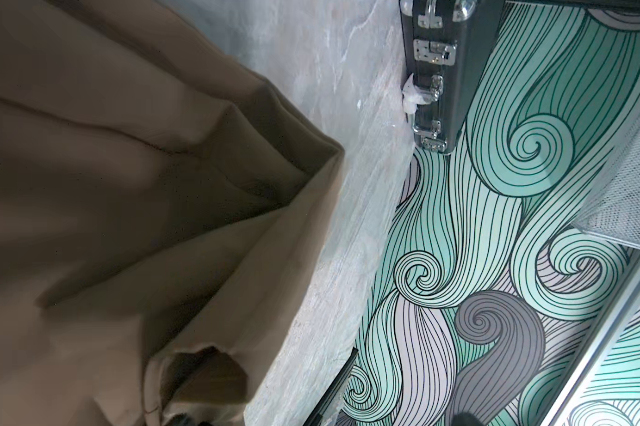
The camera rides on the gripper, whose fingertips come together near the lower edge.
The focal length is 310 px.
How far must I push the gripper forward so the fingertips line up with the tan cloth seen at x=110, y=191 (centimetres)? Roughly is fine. 4
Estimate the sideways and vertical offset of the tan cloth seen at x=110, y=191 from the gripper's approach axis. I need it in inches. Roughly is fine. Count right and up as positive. -3, 2
